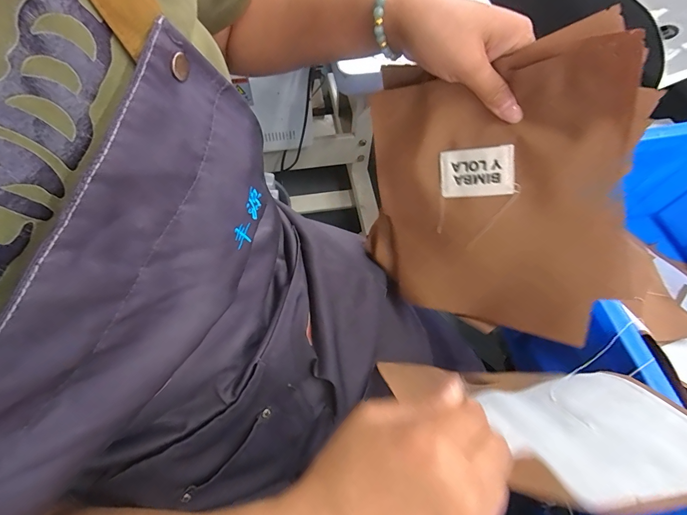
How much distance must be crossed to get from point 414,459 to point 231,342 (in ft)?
0.561

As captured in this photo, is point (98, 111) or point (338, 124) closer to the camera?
point (98, 111)

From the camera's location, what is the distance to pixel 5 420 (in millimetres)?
136

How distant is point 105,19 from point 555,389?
38.2 cm

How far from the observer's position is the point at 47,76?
5.15 inches

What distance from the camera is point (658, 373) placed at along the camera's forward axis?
30.2 centimetres

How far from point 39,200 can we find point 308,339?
0.246 metres

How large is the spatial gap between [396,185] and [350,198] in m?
0.927

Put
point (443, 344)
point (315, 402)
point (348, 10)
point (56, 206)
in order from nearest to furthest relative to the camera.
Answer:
point (56, 206), point (348, 10), point (315, 402), point (443, 344)

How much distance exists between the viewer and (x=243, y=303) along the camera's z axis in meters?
0.279

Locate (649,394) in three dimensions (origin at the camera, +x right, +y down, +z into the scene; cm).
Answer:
(23.0, 10.4, 27.7)

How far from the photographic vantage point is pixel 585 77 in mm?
234

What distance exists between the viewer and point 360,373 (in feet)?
1.256

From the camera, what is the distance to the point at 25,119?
0.129 m

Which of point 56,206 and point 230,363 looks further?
point 230,363

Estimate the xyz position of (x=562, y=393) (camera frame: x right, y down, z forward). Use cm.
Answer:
(17.8, 11.1, 29.4)

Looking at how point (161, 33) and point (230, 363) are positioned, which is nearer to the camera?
point (161, 33)

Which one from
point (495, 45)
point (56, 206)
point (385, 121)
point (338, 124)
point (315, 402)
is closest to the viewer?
point (56, 206)

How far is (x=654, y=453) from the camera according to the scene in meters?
0.234

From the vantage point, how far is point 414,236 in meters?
0.374

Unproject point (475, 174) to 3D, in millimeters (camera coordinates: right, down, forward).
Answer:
(112, -71, 306)

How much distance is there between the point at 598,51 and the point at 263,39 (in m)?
0.261

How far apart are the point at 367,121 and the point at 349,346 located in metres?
0.839
